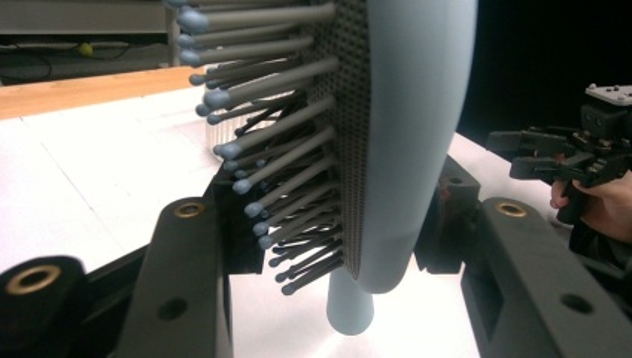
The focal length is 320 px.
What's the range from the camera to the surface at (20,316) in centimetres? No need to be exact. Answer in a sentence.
The surface at (20,316) has a depth from the camera of 5 cm.
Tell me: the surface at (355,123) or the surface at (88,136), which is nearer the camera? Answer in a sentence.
Of the two, the surface at (355,123) and the surface at (88,136), the one nearest the camera is the surface at (355,123).
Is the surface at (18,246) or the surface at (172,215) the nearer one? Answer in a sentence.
Out of the surface at (18,246) and the surface at (172,215), closest to the camera is the surface at (172,215).
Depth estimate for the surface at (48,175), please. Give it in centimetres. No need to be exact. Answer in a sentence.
The surface at (48,175) has a depth from the camera of 28 cm.
